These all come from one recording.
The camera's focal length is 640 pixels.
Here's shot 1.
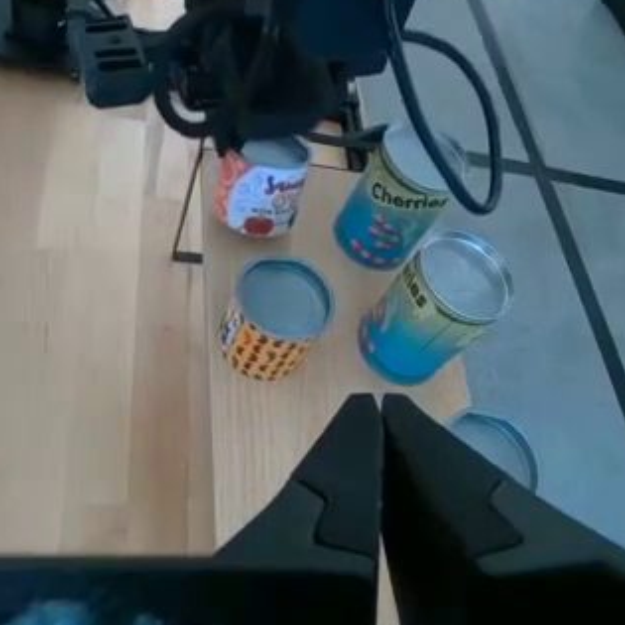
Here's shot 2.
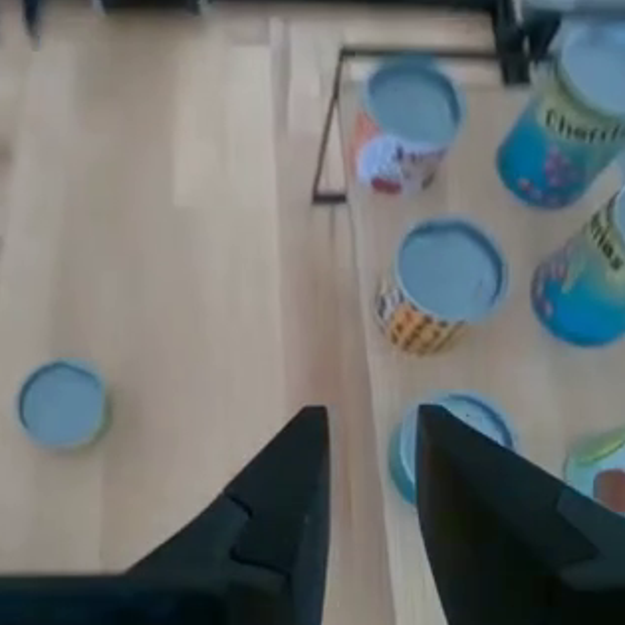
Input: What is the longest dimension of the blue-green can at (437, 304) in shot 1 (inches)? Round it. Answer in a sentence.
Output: The object referred to as the blue-green can at (437, 304) in shot 1 is roughly 5 in long.
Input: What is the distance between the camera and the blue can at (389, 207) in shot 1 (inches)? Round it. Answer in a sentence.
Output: The depth of the blue can at (389, 207) in shot 1 is 18 in.
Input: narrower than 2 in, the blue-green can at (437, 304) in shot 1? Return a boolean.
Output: false
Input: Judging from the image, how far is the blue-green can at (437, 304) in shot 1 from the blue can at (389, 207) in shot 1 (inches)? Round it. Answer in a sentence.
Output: The blue-green can at (437, 304) in shot 1 and the blue can at (389, 207) in shot 1 sit about 4 in from each other.
